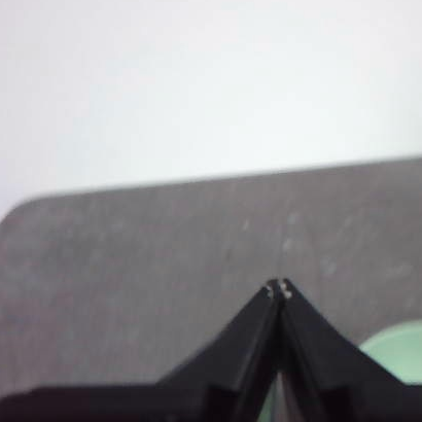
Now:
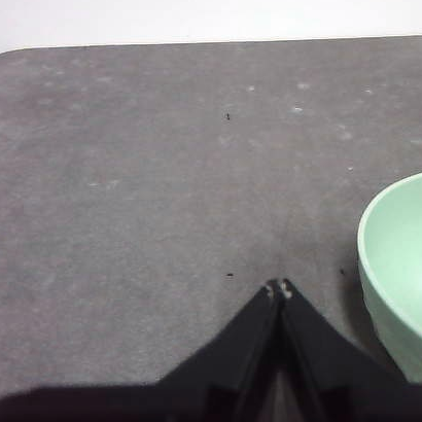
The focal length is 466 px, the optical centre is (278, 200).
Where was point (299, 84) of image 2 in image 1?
[288, 218]
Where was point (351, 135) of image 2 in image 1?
[334, 268]
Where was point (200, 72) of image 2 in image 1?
[201, 211]
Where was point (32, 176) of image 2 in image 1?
[63, 331]
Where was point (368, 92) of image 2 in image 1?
[348, 222]
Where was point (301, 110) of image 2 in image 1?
[290, 245]
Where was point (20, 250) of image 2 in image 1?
hidden
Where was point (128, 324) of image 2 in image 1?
out of view
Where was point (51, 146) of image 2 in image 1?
[77, 299]
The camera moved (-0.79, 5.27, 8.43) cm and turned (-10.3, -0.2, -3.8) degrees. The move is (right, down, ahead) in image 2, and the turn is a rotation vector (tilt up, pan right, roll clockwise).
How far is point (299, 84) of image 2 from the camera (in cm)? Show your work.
Same point in image 1: (288, 218)
Lens distortion: small
Without the rotation = (288, 218) rotated by (10.3, 0.2, 3.8) degrees = (291, 135)
Parallax in y = 135 - 84 = 51 px
Pixels from centre = 135 - 200 = -65 px
Depth = (focal length * move down - pixels from centre * move ahead) / parallax = (466 * 5.27 - (-65) * 8.43) / 51 = (2455.82 - (-547.95)) / 51 = 3003.77 / 51 = 58.9 cm
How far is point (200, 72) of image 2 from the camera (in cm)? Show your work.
Same point in image 1: (201, 211)
Lens distortion: small
Without the rotation = (201, 211) rotated by (10.3, 0.2, 3.8) degrees = (204, 122)
Parallax in y = 122 - 72 = 50 px
Pixels from centre = 122 - 200 = -78 px
Depth = (focal length * move down - pixels from centre * move ahead) / parallax = (466 * 5.27 - (-78) * 8.43) / 50 = (2455.82 - (-657.54)) / 50 = 3113.36 / 50 = 62.3 cm
